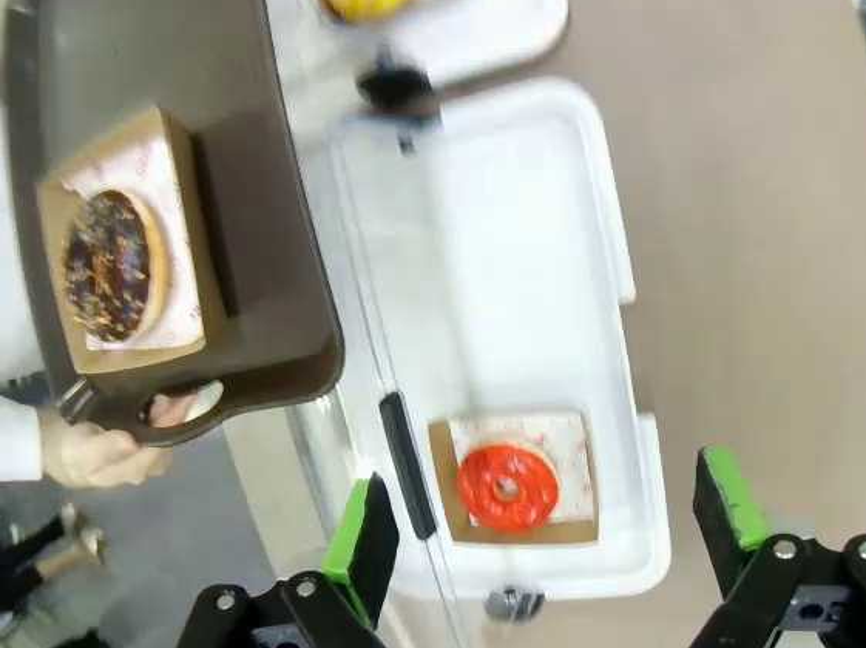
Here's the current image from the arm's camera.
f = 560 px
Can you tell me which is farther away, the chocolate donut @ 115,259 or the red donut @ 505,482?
The red donut.
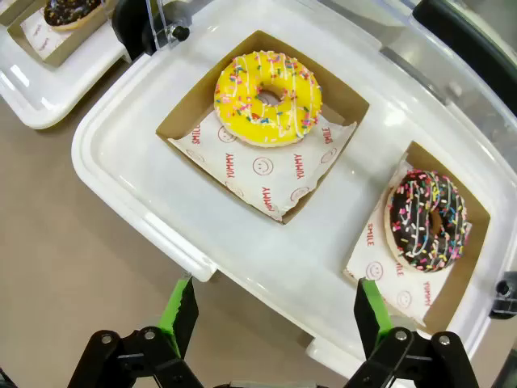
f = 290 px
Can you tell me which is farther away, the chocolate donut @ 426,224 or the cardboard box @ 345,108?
The cardboard box.
